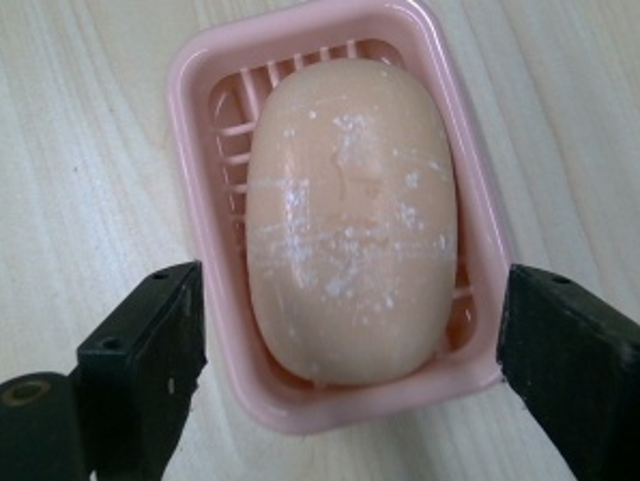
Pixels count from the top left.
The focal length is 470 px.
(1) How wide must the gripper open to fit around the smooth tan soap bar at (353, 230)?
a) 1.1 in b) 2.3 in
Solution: b)
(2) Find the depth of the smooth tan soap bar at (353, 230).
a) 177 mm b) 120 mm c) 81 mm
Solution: b)
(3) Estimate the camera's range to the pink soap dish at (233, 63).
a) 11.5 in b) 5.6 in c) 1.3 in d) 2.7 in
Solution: b)
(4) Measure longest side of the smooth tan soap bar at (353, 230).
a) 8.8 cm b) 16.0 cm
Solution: a)
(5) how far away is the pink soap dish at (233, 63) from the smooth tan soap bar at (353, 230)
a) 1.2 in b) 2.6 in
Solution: b)
